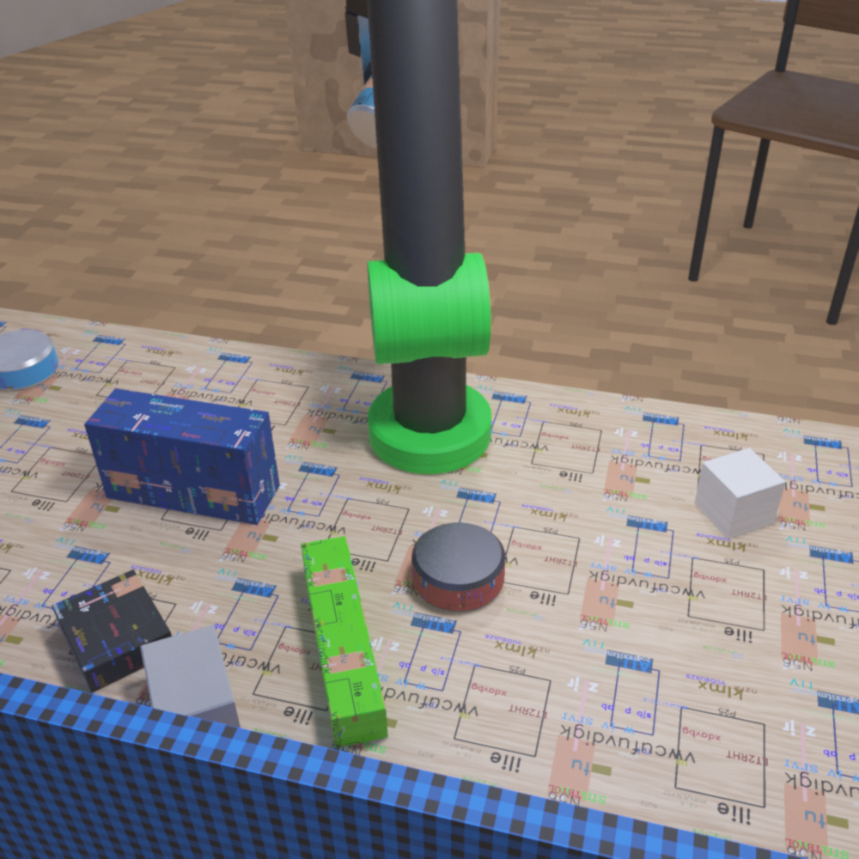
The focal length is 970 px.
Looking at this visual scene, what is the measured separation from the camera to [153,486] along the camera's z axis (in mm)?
957

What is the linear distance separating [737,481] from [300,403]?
0.486 metres

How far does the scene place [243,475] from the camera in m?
0.913

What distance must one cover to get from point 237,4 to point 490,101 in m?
2.274

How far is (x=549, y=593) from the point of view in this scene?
0.879 meters

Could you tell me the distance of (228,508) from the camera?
0.948 metres

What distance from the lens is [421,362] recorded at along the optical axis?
951mm

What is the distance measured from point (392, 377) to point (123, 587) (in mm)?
331

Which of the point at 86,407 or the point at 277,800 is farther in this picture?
the point at 86,407

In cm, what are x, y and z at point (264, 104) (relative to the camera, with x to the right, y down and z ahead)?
(-64.0, -125.8, 375.1)

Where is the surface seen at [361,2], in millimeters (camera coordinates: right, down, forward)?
(-70, -438, 995)

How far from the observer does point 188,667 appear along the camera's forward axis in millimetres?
767

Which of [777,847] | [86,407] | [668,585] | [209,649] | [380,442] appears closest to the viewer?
[777,847]

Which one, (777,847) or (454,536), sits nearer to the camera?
(777,847)

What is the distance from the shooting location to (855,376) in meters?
2.291

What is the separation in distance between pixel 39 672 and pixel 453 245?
1.713ft

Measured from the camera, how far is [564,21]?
4.516 m

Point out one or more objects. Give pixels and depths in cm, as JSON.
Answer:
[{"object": "block", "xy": [190, 677], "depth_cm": 75.9}]
